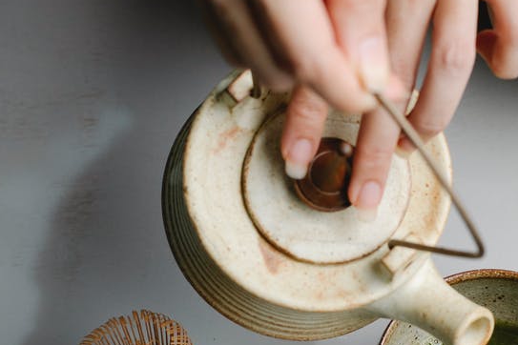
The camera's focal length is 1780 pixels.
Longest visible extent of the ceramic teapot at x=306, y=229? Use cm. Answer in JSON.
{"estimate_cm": 16.2}
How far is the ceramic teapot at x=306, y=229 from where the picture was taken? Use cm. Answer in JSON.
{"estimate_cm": 78.3}
